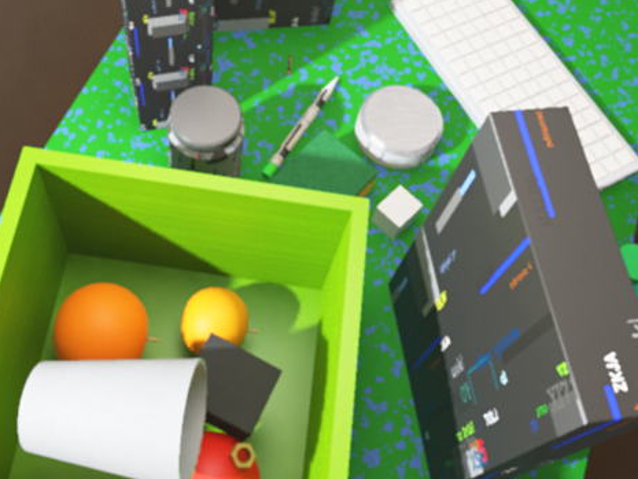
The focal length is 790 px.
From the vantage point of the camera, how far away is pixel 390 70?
860mm

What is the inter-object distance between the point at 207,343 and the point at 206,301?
0.257 feet

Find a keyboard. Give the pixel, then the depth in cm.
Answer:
(505, 63), 86.4 cm

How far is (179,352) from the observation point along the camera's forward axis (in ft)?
2.28

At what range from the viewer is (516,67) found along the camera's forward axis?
2.844ft

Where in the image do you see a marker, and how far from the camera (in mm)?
(298,131), 799 mm

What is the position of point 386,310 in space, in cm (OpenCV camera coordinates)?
(6.2, 6.6, 74.3)

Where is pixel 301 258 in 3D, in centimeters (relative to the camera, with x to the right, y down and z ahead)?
(-1.6, 1.6, 67.8)

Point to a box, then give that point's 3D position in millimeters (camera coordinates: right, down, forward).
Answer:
(165, 15), at (-127, -184, 639)

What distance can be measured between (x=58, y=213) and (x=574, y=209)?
406 millimetres

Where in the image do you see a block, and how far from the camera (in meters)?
(395, 212), 0.754 meters

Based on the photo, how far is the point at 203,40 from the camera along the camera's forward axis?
26.85 inches

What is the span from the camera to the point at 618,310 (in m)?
0.44

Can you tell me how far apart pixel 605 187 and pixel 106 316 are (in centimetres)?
51.9

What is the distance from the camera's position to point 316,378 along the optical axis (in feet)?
2.20

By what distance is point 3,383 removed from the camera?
1.894 ft

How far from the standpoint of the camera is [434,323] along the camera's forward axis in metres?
0.63
